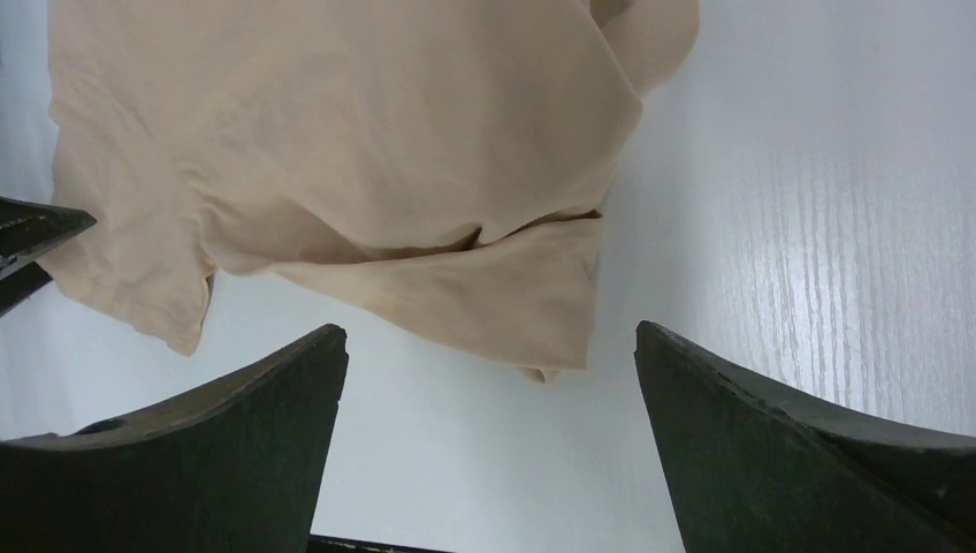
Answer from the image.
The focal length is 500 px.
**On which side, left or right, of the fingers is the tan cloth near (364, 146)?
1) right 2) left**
2

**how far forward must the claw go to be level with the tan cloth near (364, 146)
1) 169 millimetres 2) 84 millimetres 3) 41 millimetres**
1

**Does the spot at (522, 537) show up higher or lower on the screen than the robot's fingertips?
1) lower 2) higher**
1

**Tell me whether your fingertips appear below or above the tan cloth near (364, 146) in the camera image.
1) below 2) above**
1

